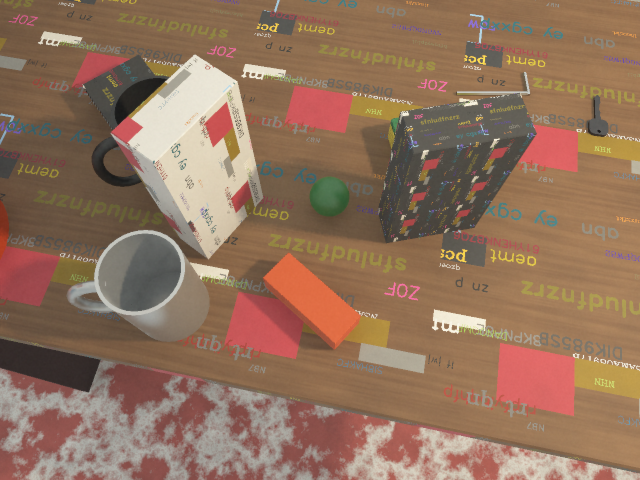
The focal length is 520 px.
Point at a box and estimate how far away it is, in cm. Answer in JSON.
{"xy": [194, 154], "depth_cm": 38.2}
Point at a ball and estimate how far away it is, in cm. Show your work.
Position in the image: (329, 196)
Endpoints: (310, 197), (349, 197)
Span in the image = 349 - 310 = 39 px
Actual span ~ 3.8 cm
Depth = focal length * actual span / span in the image = 520 * 3.8 / 39 = 50.7 cm
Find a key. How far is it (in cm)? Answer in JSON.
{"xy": [597, 121], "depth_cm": 57.3}
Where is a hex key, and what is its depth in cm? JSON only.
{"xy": [499, 92], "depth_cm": 58.8}
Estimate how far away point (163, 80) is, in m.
0.467
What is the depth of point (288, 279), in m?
0.477
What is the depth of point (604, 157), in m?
0.559
